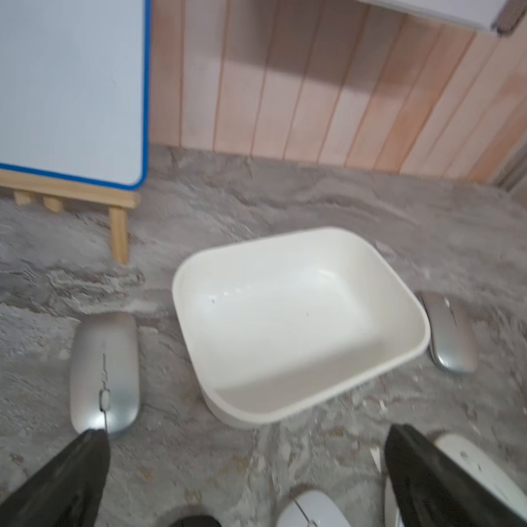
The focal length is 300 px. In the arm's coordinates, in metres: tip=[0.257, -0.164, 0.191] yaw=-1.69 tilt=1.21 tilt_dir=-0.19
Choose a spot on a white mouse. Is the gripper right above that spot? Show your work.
White mouse: at (312, 509)
Where the gripper would land: (204, 504)
Gap right in the picture ≈ 0.087 m
Gap up in the picture ≈ -0.002 m
Picture right, in the arm's axes = (cos(yaw), sin(yaw)) = (cos(-1.69), sin(-1.69)) = (-0.119, -0.993)
Picture up, in the arm's axes = (-sin(yaw), cos(yaw)) = (0.993, -0.119)
Move = gap right * picture right + gap up * picture up = 0.087 * (-0.119, -0.993) + (-0.002) * (0.993, -0.119) = (-0.012, -0.086) m
Goal = tip + move = (0.257, -0.164) + (-0.012, -0.086) = (0.245, -0.250) m
Length of the move = sqrt((-0.012)^2 + (-0.086)^2) = 0.087 m
Lined up (within 0.02 m)? 0.087 >= 0.02, so no
